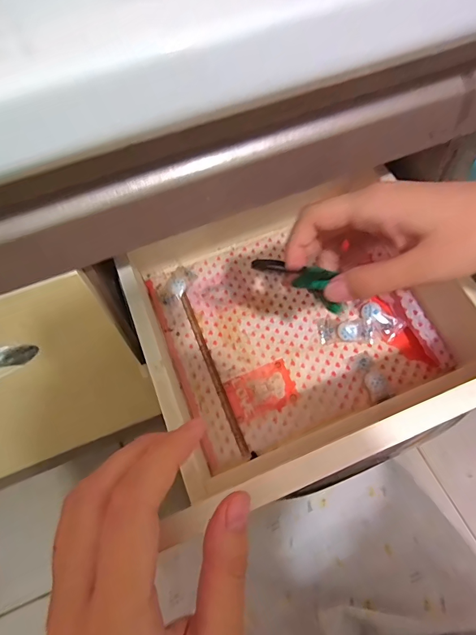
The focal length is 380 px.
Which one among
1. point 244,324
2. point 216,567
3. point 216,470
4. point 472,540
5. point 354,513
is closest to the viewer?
point 216,567

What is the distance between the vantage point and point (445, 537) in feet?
1.386

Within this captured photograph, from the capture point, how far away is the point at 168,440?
5.94 inches

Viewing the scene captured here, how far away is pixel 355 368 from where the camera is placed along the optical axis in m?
0.352

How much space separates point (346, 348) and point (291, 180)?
170mm

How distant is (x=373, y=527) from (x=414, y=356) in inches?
7.76

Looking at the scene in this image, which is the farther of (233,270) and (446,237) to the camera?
(233,270)

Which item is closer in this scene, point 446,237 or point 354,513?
point 446,237

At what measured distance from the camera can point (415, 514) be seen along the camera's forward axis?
1.398 ft

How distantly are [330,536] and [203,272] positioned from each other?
1.037 ft

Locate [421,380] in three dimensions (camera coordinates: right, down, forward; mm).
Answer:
(168, 58, 349)

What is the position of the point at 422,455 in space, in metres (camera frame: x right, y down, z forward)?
(0.383, 0.286, 0.790)

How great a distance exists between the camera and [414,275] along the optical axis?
0.211 meters

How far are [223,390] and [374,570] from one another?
0.257 m

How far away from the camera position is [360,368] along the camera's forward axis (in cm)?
35.2

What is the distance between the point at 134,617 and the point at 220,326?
0.894 ft

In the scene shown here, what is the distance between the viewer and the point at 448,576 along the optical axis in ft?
1.277

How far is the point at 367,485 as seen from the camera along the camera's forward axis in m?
0.431

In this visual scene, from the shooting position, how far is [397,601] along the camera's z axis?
39.0 centimetres

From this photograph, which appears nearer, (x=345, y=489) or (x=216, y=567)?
(x=216, y=567)

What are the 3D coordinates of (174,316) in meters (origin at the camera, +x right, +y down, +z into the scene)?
(-0.063, -0.001, 0.383)

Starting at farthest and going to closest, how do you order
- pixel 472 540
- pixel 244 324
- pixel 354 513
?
pixel 472 540 > pixel 354 513 > pixel 244 324

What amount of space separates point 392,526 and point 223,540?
1.123 ft
